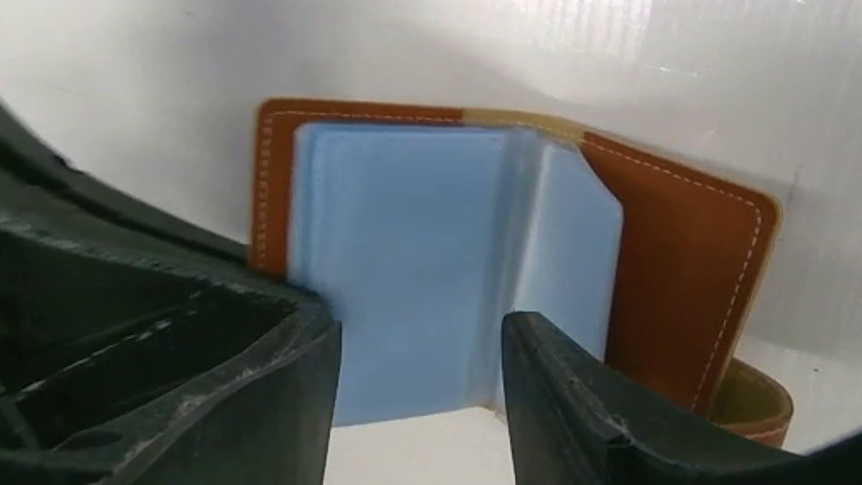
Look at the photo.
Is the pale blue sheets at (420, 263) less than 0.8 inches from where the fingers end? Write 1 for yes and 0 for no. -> 0
